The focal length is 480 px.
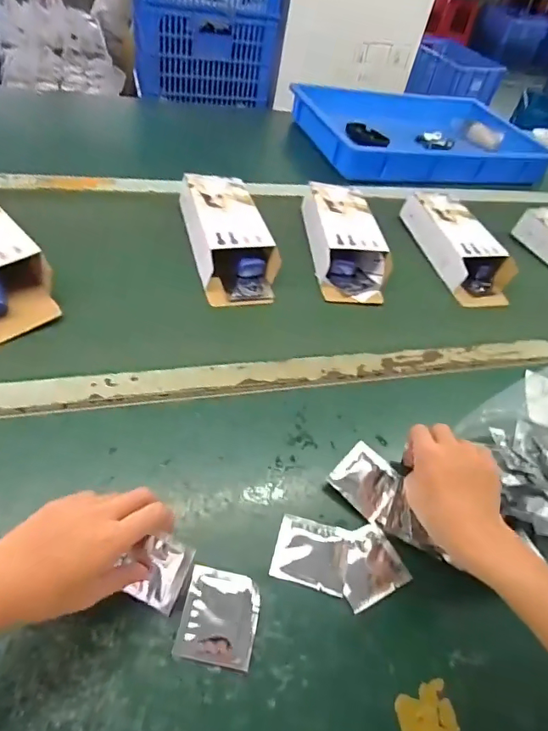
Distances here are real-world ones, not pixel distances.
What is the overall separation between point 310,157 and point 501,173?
0.42m

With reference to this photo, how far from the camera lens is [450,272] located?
2.561ft

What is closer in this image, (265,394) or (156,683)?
(156,683)

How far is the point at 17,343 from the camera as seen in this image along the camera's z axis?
567 millimetres

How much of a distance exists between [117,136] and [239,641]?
1759 mm

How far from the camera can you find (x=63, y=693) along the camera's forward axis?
354 millimetres

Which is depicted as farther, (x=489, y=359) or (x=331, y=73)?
(x=331, y=73)

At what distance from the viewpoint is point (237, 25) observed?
1553mm

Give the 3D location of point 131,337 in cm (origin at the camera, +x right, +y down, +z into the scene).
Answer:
(-20.2, -3.9, 67.5)

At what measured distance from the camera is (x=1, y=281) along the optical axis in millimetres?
581

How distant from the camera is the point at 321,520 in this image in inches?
19.12

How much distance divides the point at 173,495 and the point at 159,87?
5.291ft

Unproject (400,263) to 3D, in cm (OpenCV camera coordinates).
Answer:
(24.3, -19.6, 91.6)

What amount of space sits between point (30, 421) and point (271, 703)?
1.142 feet

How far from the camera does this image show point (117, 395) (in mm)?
531

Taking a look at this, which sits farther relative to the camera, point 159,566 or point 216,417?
point 216,417

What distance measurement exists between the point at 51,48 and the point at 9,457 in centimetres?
205.7

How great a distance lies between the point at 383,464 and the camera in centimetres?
52.4

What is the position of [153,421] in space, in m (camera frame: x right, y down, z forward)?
(-0.132, 0.061, 0.521)

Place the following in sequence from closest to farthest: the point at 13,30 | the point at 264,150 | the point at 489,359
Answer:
the point at 489,359 < the point at 264,150 < the point at 13,30

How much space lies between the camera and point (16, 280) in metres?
0.59

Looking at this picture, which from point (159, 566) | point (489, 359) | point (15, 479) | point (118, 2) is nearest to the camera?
point (159, 566)

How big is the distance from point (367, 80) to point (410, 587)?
6.042 feet
